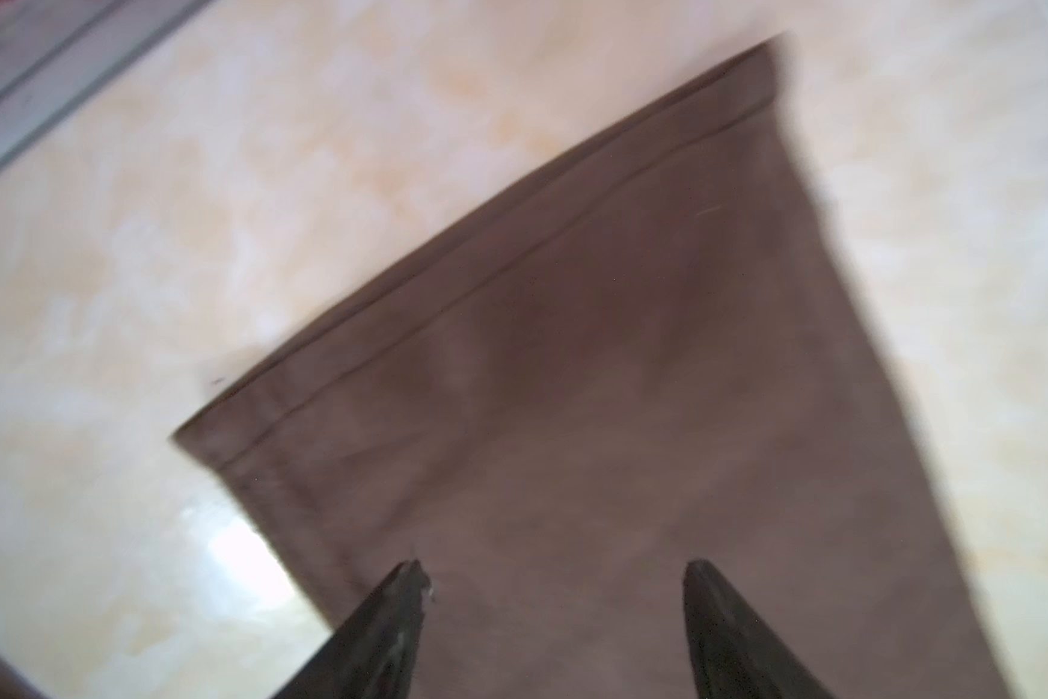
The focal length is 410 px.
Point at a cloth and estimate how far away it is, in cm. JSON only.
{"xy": [594, 397], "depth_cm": 14.0}
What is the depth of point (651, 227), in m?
0.140
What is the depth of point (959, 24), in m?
0.159
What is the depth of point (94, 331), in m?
0.113
